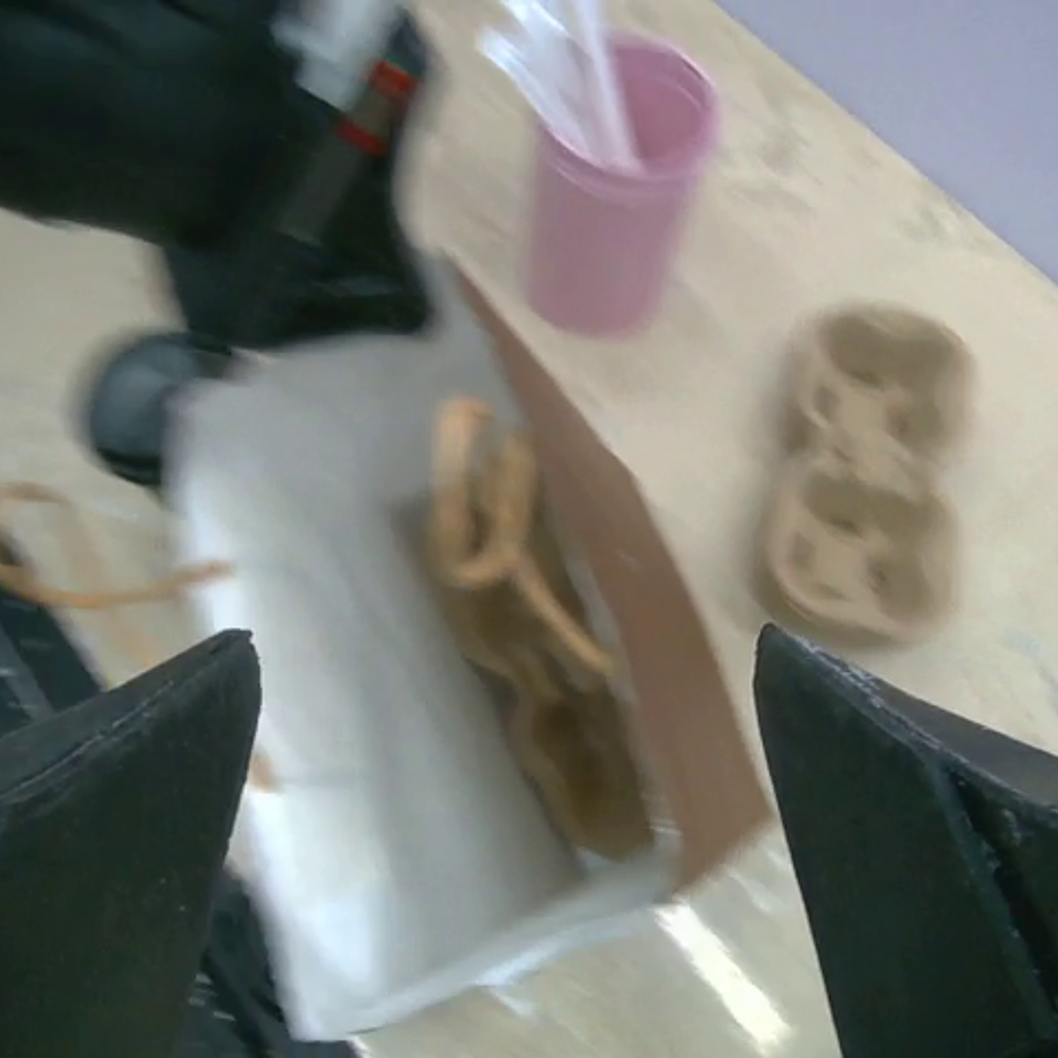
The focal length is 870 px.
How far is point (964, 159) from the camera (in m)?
0.656
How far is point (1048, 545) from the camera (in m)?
0.572
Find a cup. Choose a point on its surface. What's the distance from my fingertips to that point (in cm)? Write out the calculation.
Where the fingertips would meet: at (505, 647), depth ≈ 14.9 cm
Cup: at (607, 236), depth ≈ 51.4 cm
Forward = object depth − fingertip depth = 51.4 − 14.9 = 36.5 cm
Right of the fingertips ≈ 5.7 cm
Down from the fingertips ≈ -20.0 cm
Total distance = √(forward² + right² + down²) = √(36.5² + 5.7² + (-20.0)²) = 42.0 cm
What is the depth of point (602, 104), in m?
0.501
